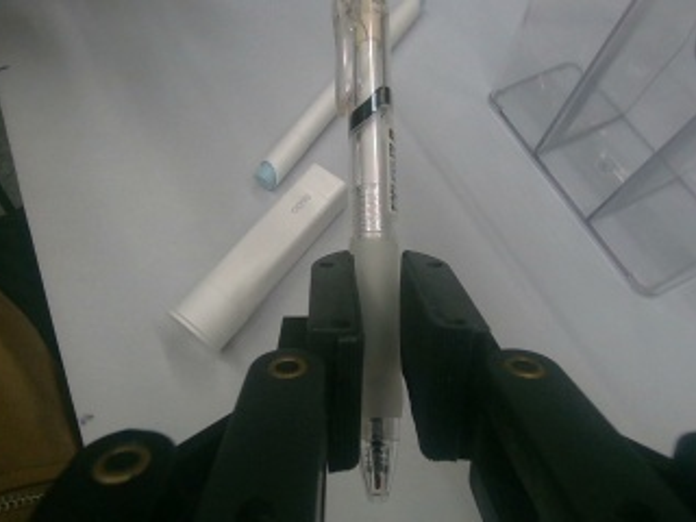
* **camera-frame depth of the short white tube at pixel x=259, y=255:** 7.3 in
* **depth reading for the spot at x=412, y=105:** 9.7 in
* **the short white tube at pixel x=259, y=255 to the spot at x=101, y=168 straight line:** 4.0 in
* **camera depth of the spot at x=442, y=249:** 8.5 in
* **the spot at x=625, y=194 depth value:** 7.7 in
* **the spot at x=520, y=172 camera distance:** 9.2 in
